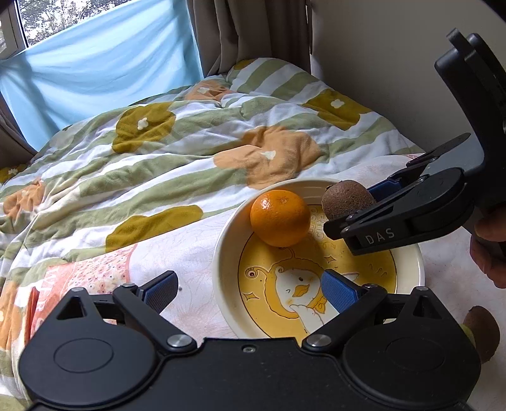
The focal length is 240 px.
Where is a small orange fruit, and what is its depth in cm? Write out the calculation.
Position in the image: (280, 216)
Edges: (250, 218), (310, 218)
Apparent size = 310 - 250 = 60 px
Physical size ≈ 5.7 cm
Distance from the camera = focal length * physical size / apparent size = 240 * 5.7 / 60 = 22.8 cm
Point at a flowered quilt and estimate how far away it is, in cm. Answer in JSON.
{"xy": [125, 176], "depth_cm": 61.4}
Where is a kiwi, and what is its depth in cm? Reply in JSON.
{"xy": [347, 197], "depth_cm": 19.7}
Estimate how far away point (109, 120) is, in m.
0.780
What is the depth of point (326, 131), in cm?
65.7
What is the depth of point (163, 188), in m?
0.566
